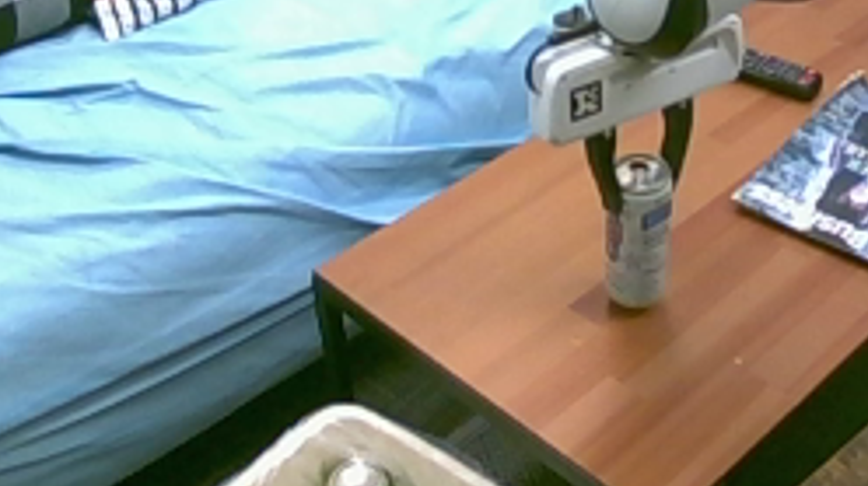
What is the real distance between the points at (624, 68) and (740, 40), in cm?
11.3
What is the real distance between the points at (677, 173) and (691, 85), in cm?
9.1
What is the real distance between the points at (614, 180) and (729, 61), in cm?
14.2
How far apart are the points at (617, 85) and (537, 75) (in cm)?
7.3
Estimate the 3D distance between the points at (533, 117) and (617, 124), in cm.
7.6
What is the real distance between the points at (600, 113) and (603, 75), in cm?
3.4
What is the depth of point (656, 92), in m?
1.17
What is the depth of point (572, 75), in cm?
110.8
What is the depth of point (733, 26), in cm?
117.2
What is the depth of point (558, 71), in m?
1.10
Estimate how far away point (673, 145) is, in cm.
121.6
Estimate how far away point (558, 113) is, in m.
1.12
